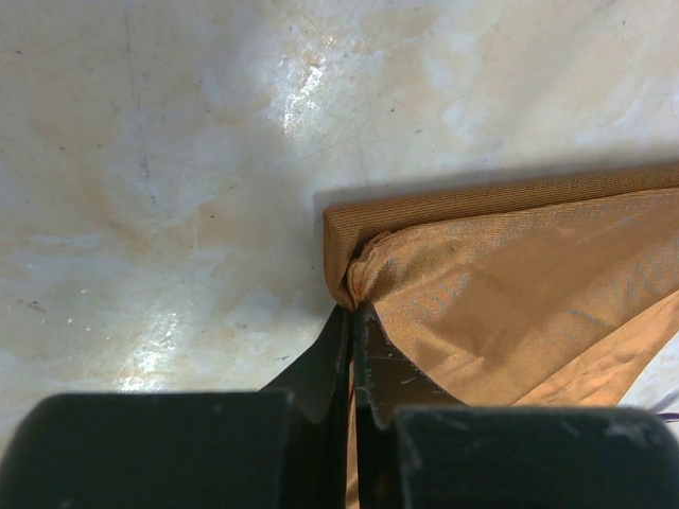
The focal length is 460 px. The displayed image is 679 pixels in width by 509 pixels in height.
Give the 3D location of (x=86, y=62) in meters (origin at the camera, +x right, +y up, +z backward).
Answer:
(-0.044, 0.034, -0.081)

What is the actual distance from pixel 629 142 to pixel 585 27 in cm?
5.3

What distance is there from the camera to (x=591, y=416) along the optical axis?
0.032 meters

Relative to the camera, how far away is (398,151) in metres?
0.116

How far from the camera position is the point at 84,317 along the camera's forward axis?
116 millimetres

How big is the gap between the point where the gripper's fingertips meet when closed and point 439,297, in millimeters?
32

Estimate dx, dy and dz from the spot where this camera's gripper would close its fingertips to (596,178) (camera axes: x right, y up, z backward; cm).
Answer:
(8.3, 4.5, -0.3)

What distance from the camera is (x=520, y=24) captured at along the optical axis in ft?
0.343

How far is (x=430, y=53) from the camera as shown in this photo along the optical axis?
0.102m

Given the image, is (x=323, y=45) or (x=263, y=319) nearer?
(x=323, y=45)

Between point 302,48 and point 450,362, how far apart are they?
0.139 metres

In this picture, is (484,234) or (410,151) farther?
(484,234)

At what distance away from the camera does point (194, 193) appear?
0.104 m

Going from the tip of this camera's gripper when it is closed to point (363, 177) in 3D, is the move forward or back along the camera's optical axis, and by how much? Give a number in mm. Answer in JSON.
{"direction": "back", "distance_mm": 31}

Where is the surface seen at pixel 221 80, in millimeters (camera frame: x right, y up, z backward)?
(-23, 34, -90)

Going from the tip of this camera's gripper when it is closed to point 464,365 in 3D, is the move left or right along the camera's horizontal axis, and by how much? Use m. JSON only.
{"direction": "right", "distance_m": 0.049}

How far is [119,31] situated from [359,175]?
60 mm

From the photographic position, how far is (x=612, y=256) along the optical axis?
0.183m

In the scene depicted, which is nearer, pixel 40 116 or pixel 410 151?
pixel 40 116

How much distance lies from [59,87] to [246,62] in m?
0.033

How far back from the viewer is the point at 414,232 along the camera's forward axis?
0.438 feet

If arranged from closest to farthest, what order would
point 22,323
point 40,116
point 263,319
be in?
1. point 40,116
2. point 22,323
3. point 263,319

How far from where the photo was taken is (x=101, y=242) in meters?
0.104

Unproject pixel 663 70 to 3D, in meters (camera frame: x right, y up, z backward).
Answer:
(0.095, 0.054, -0.130)

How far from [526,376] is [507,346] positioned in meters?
0.039

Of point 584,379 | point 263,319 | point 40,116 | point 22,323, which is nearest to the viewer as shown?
point 40,116
